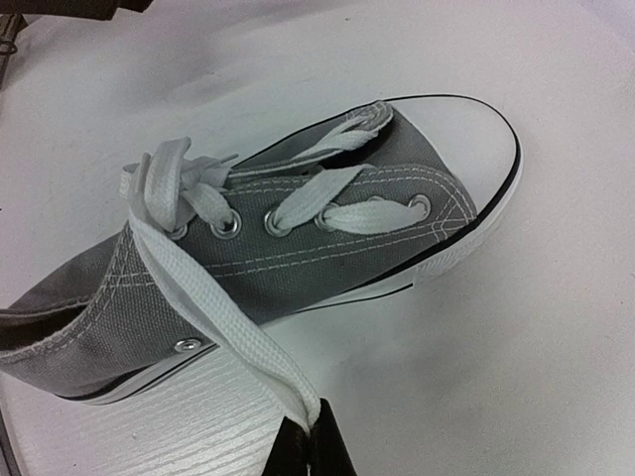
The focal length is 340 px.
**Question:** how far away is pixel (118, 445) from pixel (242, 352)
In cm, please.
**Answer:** 10.9 centimetres

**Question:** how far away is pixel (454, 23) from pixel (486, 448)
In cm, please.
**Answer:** 30.9 centimetres

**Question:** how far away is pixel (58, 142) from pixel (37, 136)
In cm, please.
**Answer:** 3.4 centimetres

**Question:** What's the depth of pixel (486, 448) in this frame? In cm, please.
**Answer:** 11.9 centimetres

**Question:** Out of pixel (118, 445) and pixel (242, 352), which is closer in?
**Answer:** pixel (242, 352)

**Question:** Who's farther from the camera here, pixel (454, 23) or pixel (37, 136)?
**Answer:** pixel (454, 23)

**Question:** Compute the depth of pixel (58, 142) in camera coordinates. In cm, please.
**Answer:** 19.9 centimetres

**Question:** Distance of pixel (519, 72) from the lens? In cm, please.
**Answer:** 21.3 centimetres

